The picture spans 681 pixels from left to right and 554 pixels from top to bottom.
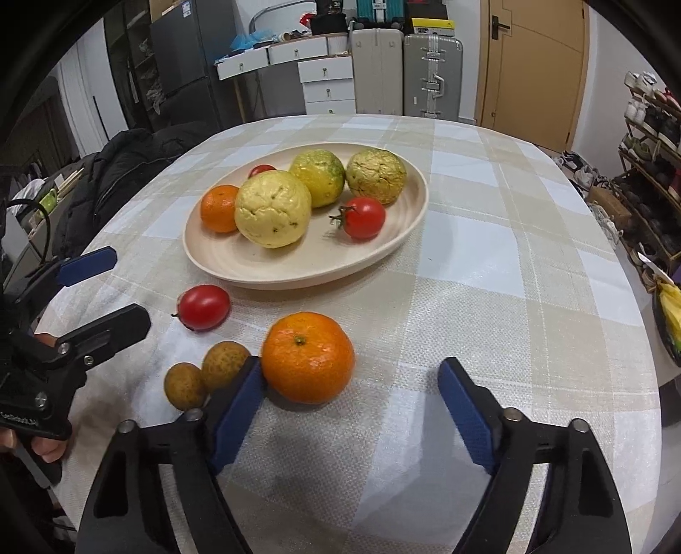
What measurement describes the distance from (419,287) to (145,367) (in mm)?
203

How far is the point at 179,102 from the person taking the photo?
1.482 meters

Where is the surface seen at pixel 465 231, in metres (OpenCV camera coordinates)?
(0.096, -0.054, 0.204)

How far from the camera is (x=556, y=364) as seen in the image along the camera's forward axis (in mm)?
125

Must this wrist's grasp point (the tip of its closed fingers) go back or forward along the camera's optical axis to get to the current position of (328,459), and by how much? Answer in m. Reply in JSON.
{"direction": "back", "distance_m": 0.021}

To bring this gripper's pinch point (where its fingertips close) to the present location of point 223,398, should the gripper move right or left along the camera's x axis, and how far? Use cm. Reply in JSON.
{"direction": "left", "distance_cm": 4.7}

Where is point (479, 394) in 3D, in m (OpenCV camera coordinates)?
(0.048, 0.038, 0.085)

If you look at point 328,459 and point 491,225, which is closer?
point 328,459

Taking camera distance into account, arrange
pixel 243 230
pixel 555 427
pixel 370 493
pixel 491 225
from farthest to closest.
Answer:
pixel 491 225
pixel 243 230
pixel 370 493
pixel 555 427

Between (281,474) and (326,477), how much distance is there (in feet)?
0.074

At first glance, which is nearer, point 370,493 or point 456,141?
point 370,493

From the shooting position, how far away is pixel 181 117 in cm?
163.1

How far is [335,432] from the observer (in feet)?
0.382

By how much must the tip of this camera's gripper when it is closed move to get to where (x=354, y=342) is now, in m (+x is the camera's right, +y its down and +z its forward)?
(0.000, -0.009, 0.018)

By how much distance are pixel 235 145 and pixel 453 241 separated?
45.9 centimetres

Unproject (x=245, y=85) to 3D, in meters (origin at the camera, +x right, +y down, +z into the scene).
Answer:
(-0.968, -1.890, 1.642)

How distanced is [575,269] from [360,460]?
23.3cm

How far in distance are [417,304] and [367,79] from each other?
1901mm

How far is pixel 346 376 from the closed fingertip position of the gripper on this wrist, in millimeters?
18

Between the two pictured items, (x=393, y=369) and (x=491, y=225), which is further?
(x=491, y=225)

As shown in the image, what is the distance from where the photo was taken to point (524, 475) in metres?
0.044

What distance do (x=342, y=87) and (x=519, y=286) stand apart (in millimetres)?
1932

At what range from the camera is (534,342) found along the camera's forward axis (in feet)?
0.447

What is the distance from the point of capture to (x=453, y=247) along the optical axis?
7.55 inches

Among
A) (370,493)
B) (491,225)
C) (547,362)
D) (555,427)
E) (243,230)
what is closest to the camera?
(555,427)

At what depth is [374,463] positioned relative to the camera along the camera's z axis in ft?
0.346

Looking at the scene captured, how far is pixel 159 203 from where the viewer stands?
0.303 m
